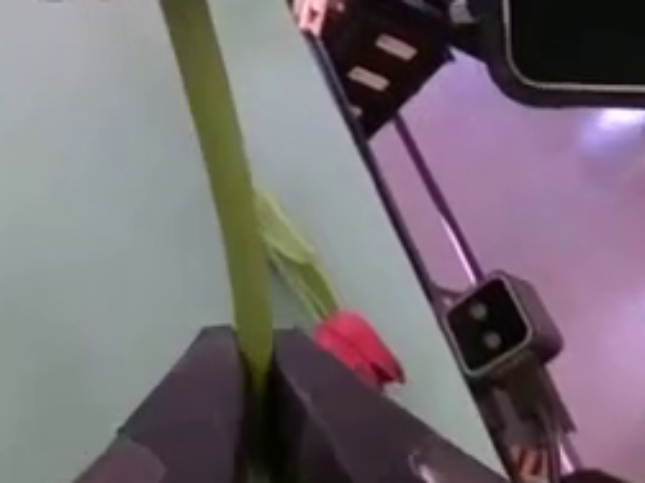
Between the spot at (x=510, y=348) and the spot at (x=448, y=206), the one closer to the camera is the spot at (x=510, y=348).
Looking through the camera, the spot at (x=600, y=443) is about 2350 mm away.
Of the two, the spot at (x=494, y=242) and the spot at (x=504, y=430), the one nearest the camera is the spot at (x=504, y=430).
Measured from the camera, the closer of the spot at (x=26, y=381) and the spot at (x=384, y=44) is the spot at (x=26, y=381).
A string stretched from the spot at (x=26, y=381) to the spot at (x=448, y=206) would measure 2468 mm.
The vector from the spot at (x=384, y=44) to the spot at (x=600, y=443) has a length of 1803 mm.
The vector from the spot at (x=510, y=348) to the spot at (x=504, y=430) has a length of 42 mm.
